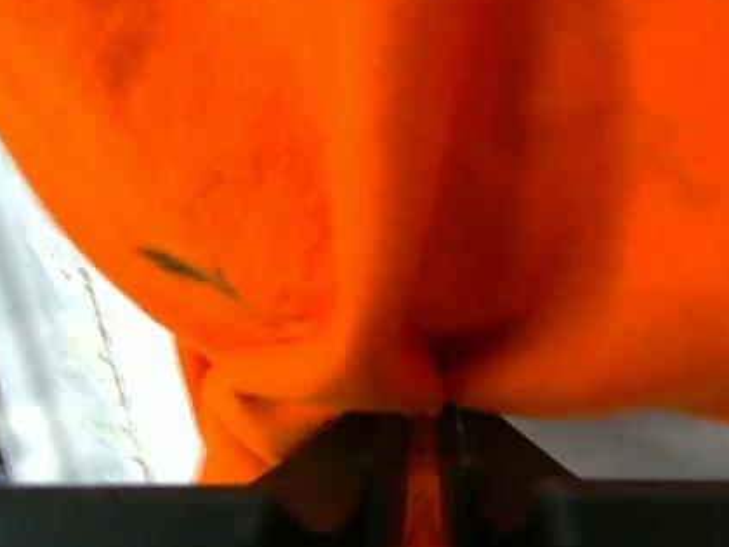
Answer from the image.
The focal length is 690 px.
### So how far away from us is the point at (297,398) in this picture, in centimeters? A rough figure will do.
Roughly 11 centimeters.

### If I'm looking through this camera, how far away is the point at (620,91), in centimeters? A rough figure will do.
That's 9 centimeters.

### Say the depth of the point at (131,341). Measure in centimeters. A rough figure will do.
Depth: 33 centimeters.

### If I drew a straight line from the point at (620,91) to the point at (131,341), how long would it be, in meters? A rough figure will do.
Close to 0.29 meters.

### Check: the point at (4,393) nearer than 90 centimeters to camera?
Yep.

